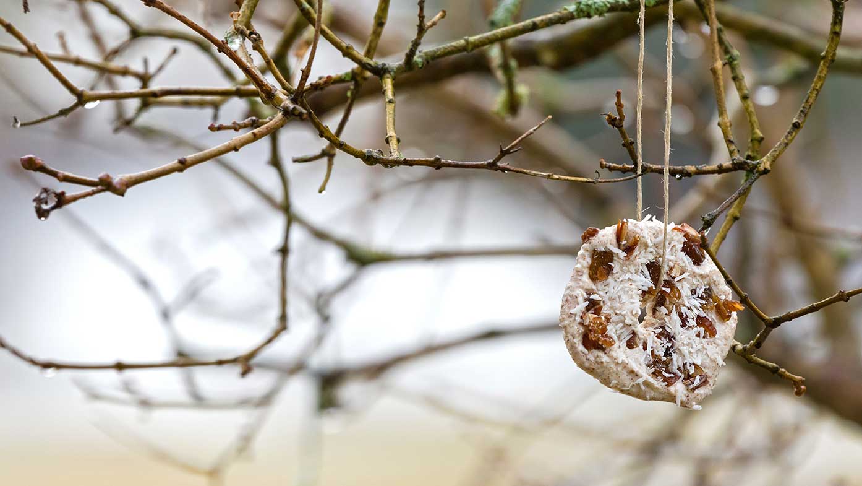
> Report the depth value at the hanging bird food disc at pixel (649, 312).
42.9 cm
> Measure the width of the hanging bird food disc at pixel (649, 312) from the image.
7.3 cm
